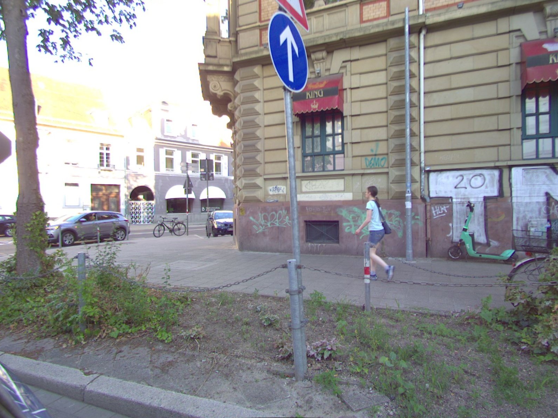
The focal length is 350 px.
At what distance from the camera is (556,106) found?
674cm

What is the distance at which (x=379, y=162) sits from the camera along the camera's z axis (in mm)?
8041

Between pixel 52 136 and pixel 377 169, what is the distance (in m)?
29.9

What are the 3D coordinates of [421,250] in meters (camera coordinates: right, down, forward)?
(3.10, 0.89, 7.50)

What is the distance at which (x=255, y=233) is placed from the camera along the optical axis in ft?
30.3

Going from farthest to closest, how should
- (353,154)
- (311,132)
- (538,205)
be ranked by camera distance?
1. (311,132)
2. (353,154)
3. (538,205)

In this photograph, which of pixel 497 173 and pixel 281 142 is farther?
pixel 281 142

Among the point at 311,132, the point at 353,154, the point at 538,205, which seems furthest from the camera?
the point at 311,132

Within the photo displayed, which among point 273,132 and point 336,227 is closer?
point 336,227

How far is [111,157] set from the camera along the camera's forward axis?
106ft

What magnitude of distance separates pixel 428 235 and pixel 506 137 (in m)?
2.47

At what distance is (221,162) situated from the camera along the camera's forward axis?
40.5 metres

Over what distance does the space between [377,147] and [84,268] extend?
24.0 ft

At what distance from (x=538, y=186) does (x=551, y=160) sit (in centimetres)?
52

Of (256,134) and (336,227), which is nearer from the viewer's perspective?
(336,227)

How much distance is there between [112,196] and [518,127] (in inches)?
1279

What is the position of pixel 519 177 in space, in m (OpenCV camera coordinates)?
(4.84, -0.61, 6.89)

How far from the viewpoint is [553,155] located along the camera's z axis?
267 inches

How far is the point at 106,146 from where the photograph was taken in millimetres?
31848

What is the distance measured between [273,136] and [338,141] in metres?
1.75

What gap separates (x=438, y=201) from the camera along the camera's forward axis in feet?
24.6

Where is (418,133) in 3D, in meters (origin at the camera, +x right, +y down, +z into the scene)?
(3.08, -1.61, 7.58)

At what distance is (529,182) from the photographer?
683cm
